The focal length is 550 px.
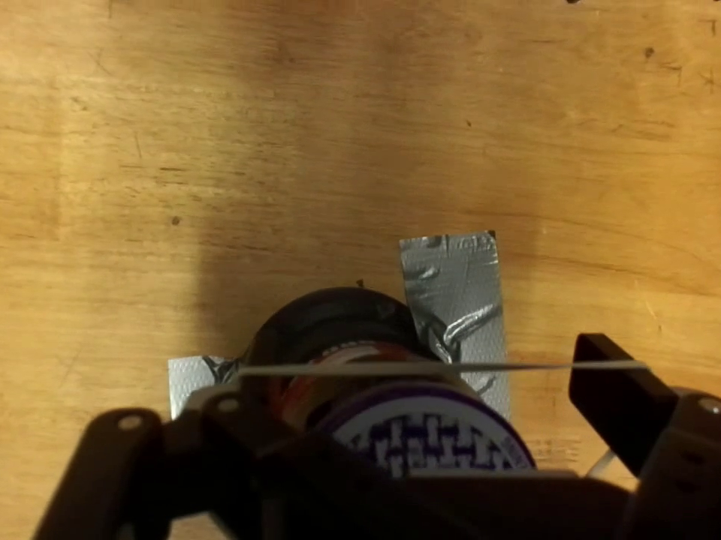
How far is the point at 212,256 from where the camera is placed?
25.4 centimetres

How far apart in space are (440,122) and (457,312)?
0.093 metres

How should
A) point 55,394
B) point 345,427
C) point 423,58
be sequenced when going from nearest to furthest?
point 345,427 → point 55,394 → point 423,58

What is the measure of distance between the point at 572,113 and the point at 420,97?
7.7 centimetres

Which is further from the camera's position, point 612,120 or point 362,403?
point 612,120

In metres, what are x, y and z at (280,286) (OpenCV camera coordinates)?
(-0.038, 0.008, 0.260)

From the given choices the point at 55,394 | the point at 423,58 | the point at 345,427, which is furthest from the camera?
the point at 423,58

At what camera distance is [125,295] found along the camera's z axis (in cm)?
24.8

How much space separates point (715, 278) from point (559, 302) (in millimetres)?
85

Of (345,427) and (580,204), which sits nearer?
(345,427)

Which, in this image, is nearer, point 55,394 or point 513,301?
point 55,394

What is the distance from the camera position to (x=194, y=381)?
0.831 feet

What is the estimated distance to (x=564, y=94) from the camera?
28.1 centimetres

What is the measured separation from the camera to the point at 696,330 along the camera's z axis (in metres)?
0.295

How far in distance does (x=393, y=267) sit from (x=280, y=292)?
0.184 feet

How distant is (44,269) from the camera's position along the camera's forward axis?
0.242 meters

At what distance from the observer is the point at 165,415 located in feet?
0.826

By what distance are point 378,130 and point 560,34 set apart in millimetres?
103

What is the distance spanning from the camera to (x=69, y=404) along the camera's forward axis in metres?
0.245

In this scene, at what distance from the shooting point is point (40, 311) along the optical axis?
0.242 meters

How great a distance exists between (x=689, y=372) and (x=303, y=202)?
8.50 inches

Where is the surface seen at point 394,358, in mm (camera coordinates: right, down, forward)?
(11, 28, 176)

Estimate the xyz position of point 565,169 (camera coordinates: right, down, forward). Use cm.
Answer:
(10.1, -5.0, 28.2)
